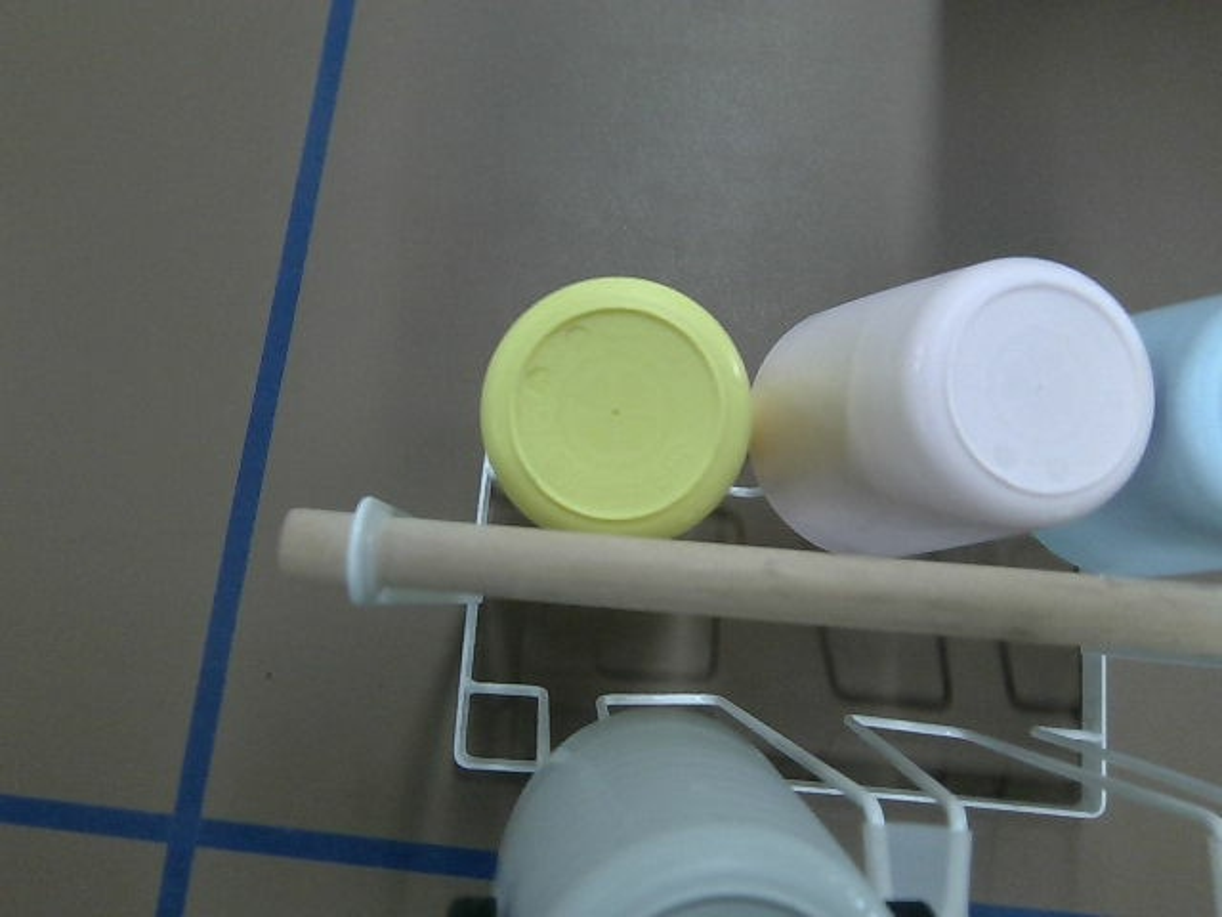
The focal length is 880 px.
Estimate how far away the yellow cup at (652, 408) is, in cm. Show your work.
Actual span ≈ 5.5 cm
Edges: (484, 394), (748, 416)
Apparent span = √((748 − 484)² + (416 − 394)²) = 265 px
Distance from the camera = focal length × actual span / apparent span = 880 × 5.5 / 265 = 18.3 cm
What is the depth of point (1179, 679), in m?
0.329
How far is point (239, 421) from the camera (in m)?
0.343
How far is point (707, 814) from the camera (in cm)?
12.9
